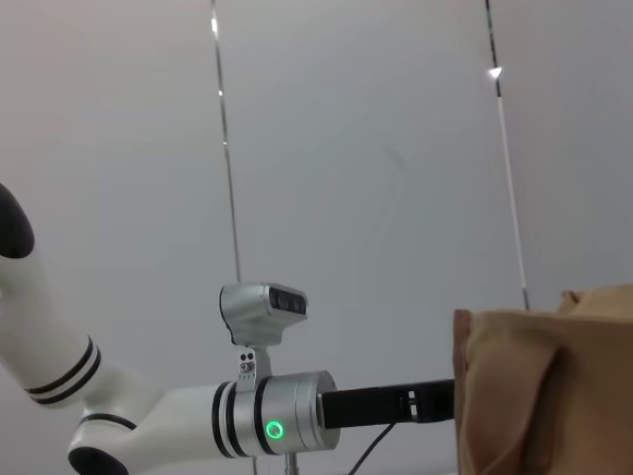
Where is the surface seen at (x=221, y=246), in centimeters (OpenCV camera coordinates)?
(-12.1, 1.2, 84.3)

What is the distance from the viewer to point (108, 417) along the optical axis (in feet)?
1.642

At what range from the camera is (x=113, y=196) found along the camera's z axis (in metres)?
0.817

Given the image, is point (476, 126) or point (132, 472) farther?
point (476, 126)

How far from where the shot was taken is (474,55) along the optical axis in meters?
0.953

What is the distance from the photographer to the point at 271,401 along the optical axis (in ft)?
1.605

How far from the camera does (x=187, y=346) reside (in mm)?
821

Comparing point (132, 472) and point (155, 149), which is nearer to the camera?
point (132, 472)

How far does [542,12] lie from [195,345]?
64.5cm

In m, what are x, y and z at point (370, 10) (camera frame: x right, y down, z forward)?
(0.076, -0.317, 0.924)

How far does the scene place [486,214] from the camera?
93.2cm

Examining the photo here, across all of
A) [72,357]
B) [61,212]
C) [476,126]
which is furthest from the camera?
[476,126]

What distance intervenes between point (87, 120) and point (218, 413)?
1.560ft

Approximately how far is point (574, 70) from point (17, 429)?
82.2 cm

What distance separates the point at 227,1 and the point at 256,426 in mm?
602

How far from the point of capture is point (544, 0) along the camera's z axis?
91.0 cm

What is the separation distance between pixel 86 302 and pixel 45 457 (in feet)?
0.601

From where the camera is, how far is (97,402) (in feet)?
1.648

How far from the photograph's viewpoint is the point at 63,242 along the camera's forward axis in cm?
79.8

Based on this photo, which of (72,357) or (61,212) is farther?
(61,212)

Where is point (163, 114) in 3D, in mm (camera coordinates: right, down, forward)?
(-194, -156, 842)

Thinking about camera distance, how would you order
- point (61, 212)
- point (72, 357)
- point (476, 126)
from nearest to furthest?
point (72, 357) < point (61, 212) < point (476, 126)

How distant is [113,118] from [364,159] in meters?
0.330
